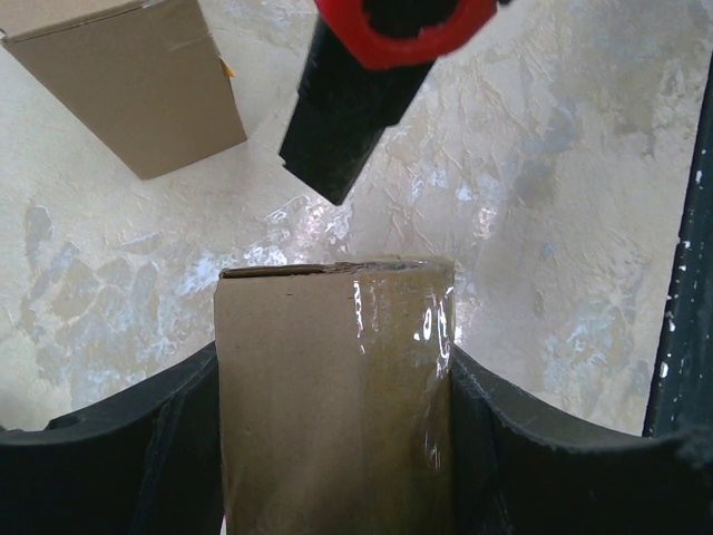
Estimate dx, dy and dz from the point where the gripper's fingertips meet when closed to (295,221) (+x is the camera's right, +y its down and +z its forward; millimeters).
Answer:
(-28, -51, 82)

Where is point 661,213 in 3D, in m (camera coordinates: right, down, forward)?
(0.169, -0.033, 0.244)

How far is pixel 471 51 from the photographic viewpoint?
0.26 m

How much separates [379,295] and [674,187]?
232mm

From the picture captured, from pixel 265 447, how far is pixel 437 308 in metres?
0.05

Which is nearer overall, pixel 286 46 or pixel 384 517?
pixel 384 517

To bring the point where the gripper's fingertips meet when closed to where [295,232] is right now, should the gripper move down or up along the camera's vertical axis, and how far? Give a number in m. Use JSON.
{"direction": "up", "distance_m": 0.045}

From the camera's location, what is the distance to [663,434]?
218 millimetres

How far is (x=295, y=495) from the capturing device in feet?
0.34

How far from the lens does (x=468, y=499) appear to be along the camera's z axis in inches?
3.86

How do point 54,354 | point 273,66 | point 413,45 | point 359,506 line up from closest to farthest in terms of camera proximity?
point 413,45 → point 359,506 → point 54,354 → point 273,66

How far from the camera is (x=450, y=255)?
0.23m

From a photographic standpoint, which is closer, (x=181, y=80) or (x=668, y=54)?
(x=181, y=80)

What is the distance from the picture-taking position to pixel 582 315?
0.753 feet

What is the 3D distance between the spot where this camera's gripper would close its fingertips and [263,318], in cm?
4.6

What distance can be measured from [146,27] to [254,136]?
0.09 meters

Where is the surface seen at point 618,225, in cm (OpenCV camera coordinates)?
(14.3, -2.5, 24.1)

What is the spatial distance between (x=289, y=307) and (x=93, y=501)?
56 mm

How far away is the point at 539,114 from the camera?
251mm

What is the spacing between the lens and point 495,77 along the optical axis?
0.25 metres

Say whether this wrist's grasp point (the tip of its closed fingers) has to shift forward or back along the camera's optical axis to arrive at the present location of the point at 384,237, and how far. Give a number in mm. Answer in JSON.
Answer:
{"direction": "forward", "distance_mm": 83}

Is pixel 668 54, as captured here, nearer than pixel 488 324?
No

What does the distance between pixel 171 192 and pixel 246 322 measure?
0.498 ft

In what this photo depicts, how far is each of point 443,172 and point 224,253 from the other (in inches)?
4.97

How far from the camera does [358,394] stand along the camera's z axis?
0.10 m

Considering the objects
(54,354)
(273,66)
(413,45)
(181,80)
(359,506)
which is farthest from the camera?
(273,66)

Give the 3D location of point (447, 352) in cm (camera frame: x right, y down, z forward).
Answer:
(2.2, 2.1, 11.3)
